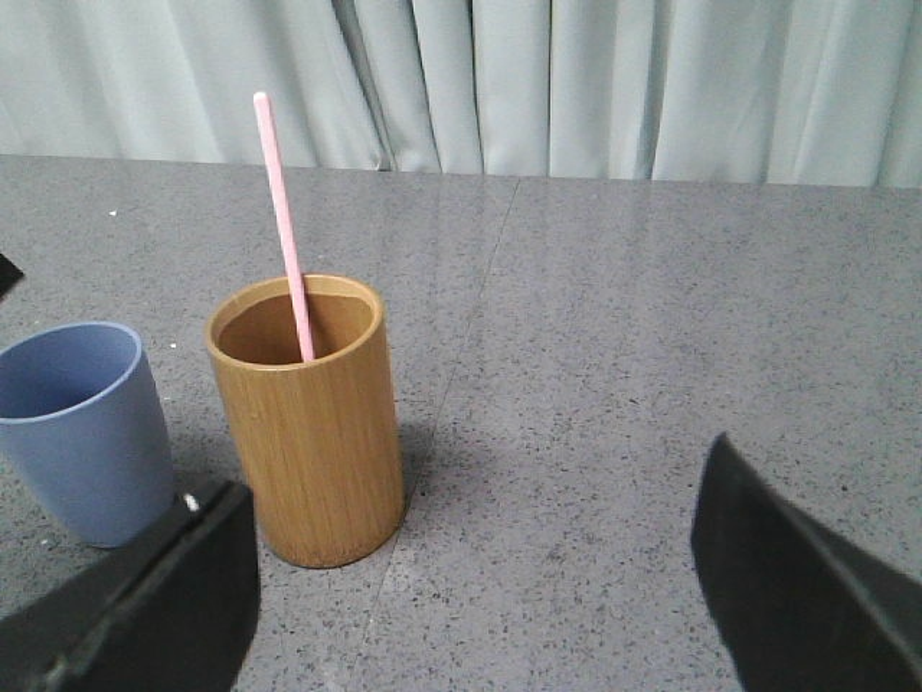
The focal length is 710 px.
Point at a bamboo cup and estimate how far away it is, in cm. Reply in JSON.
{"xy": [311, 424], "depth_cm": 31.4}
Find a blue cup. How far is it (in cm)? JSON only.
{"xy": [84, 438], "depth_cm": 33.1}
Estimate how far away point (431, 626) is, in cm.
34.0
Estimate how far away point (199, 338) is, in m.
0.550
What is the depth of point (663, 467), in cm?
41.7
